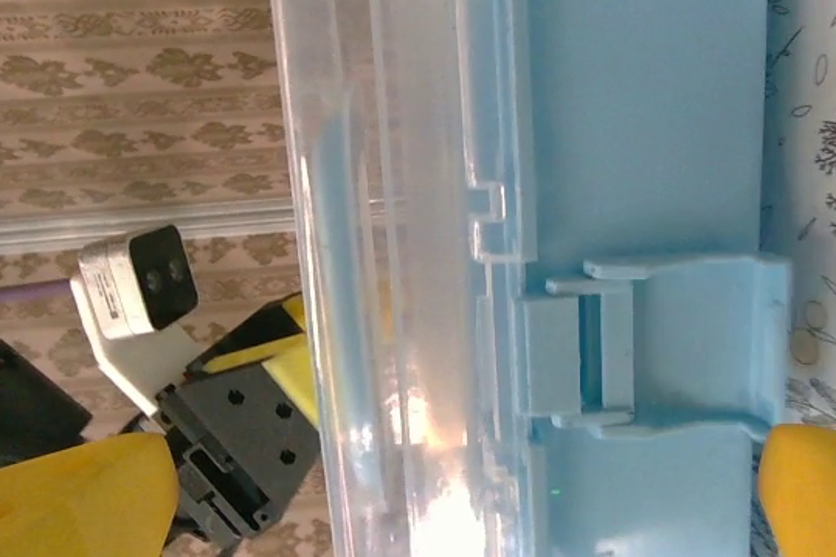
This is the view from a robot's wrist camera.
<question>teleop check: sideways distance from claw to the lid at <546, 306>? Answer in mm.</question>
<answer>right 19 millimetres</answer>
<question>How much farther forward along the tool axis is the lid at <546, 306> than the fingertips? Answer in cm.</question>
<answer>5.1 centimetres</answer>
